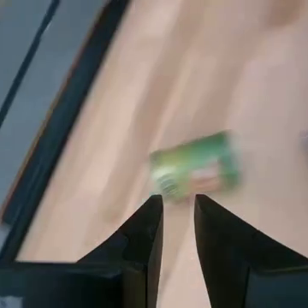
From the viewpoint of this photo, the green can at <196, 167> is 32 centimetres away.
